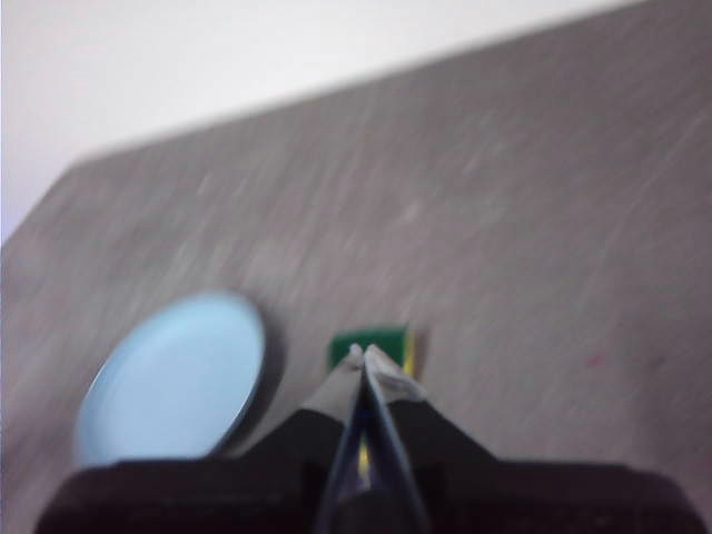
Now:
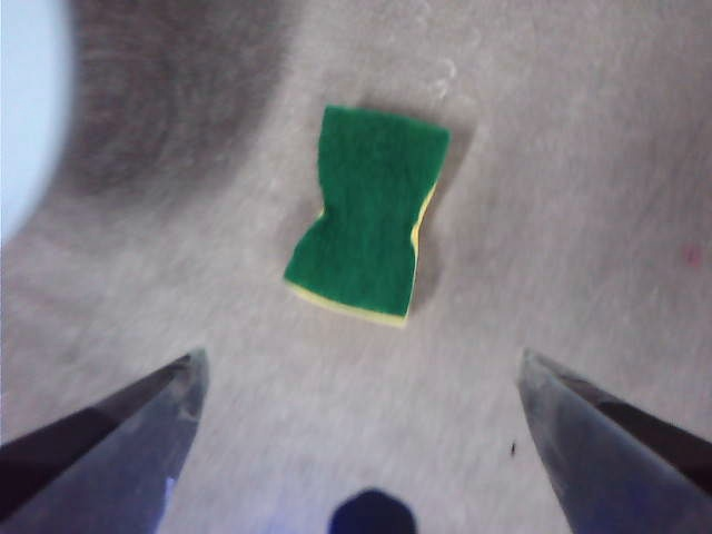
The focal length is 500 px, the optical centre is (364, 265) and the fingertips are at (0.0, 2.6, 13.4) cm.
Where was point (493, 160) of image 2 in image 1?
[446, 342]
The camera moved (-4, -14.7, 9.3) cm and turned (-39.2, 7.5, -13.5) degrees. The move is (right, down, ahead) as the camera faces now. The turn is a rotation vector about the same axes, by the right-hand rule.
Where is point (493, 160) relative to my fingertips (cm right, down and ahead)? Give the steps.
In image 1: (446, 342)
Lens distortion: small
Corrected for the turn = (446, 342) rotated by (39.2, -7.5, 13.5) degrees = (407, -12)
Disparity in y = -12 - 160 = -172 px
Pixels from centre = -12 - 265 = -277 px
Depth = (focal length * move down - pixels from centre * move ahead) / disparity = (500 * (-14.7) - (-277) * 9.3) / (-172) = (-7350 - (-2576.1)) / (-172) = -4773.9 / (-172) = 27.8 cm
Right of the camera = (x - centre x) * depth / focal length = (493 - 364) * 27.8 / 500 = 7.2 cm
Down from the camera = (y - centre y) * depth / focal length = (160 - 265) * 27.8 / 500 = -5.8 cm
Offset = (right, down, depth) - fingertips = (7.2, -5.8, 27.8) - (0.0, 2.6, 13.4) = (7.2, -8.4, 14.4) cm
Between the fingers? no
